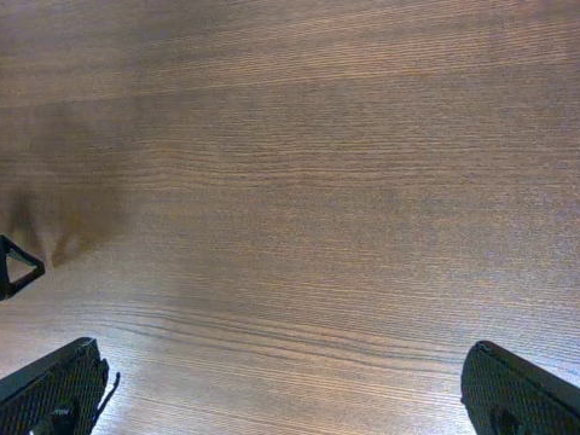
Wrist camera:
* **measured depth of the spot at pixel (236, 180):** 16 in
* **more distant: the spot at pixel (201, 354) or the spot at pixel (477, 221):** The spot at pixel (201, 354)
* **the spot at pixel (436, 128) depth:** 14 in
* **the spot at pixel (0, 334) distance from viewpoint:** 19 in
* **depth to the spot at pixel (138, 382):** 17 in
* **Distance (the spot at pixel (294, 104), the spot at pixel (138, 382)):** 14 in
